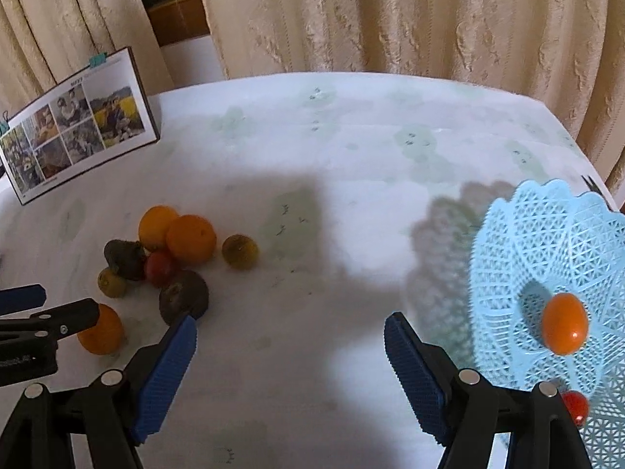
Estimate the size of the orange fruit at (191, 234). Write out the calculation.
Actual size ≈ 3.8 cm
Edge pixels: (191, 215), (191, 265)
Size in pixels = 265 − 215 = 50 px
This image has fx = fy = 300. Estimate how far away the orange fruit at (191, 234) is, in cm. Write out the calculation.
Depth = focal length × actual size ÷ size in pixels = 300 × 3.8 ÷ 50 = 22.8 cm
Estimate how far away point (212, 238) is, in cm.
21.9
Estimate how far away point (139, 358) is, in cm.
8.1
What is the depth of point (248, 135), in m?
0.33
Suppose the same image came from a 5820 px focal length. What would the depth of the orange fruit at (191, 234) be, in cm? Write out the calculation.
Depth = focal length × actual size ÷ size in pixels = 5820 × 3.8 ÷ 50 = 442.3 cm
